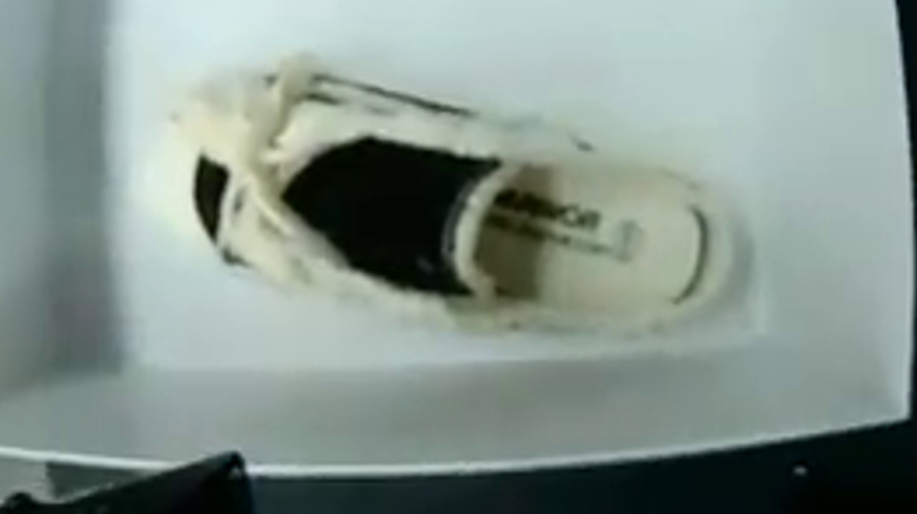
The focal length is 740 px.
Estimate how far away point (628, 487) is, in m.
0.35
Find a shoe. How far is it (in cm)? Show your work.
Pixel: (348, 190)
Edges: (417, 317), (472, 115)
Size in the image = sqrt((472 - 417)**2 + (317 - 115)**2) = 209 px
True size ~ 7.8 cm
Distance from the camera = focal length * true size / size in the image = 740 * 7.8 / 209 = 27.6 cm
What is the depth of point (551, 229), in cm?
31.7
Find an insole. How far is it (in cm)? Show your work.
Pixel: (582, 236)
Edges: (591, 166), (591, 309)
Size in the image = 309 - 166 = 143 px
True size ~ 6.1 cm
Distance from the camera = focal length * true size / size in the image = 740 * 6.1 / 143 = 31.6 cm
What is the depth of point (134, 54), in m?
0.34
